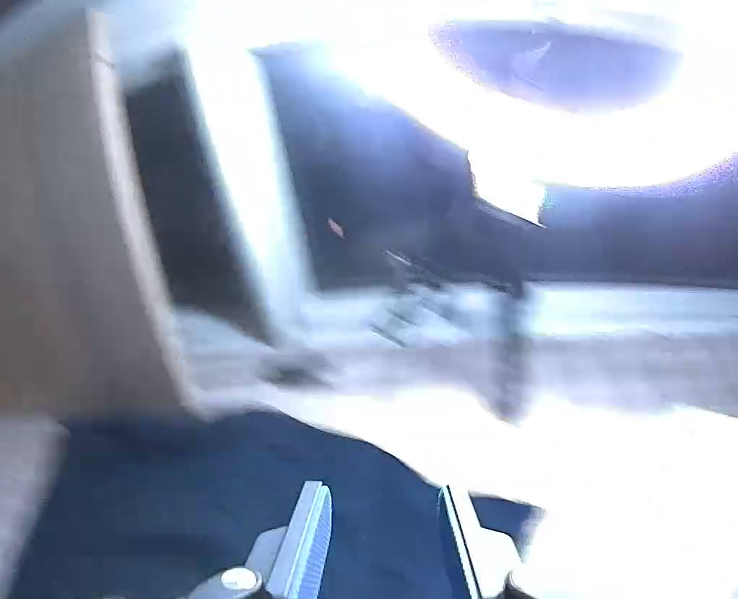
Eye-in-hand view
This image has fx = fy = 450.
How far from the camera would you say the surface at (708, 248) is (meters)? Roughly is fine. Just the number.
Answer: 0.51
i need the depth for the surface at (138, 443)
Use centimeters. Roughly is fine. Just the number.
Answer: 36
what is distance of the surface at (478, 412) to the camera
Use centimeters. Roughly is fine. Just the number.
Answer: 40
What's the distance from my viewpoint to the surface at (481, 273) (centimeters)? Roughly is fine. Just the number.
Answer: 54
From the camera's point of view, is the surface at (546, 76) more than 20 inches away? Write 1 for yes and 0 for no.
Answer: 0
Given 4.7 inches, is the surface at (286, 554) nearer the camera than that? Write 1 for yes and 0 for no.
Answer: 1
